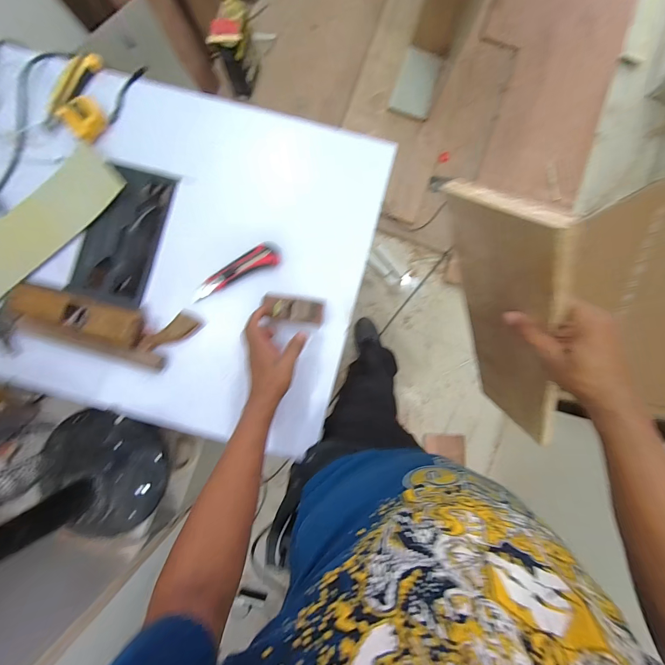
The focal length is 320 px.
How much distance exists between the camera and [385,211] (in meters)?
1.402

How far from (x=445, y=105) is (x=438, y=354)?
110.6 cm

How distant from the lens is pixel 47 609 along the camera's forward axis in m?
0.624

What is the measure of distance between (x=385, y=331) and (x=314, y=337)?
91.4 centimetres

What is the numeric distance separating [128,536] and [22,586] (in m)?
0.177

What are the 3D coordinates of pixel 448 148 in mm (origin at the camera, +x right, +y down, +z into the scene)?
(520, -825, 1429)

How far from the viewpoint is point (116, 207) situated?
60.8 cm

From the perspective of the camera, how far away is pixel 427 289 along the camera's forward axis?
141.4 centimetres

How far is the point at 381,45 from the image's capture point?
1.341 m

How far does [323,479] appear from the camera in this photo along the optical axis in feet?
1.485

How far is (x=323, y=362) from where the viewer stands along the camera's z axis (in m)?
0.588

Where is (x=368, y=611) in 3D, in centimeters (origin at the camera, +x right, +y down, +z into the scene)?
(2.1, 16.0, 18.3)

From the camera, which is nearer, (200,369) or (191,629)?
(191,629)

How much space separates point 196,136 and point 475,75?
144.4 centimetres

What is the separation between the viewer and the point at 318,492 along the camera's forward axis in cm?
43.7

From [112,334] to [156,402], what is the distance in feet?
0.462

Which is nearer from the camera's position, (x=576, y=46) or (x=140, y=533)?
(x=140, y=533)

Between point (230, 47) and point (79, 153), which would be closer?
point (79, 153)

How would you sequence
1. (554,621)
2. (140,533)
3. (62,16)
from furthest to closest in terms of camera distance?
(62,16) → (140,533) → (554,621)

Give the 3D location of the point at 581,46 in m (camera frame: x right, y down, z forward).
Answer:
(1.112, -1.280, 1.426)

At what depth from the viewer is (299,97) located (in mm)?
1361

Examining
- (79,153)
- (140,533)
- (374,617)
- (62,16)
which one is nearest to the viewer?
(374,617)

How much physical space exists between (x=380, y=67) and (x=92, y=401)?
63.50 inches
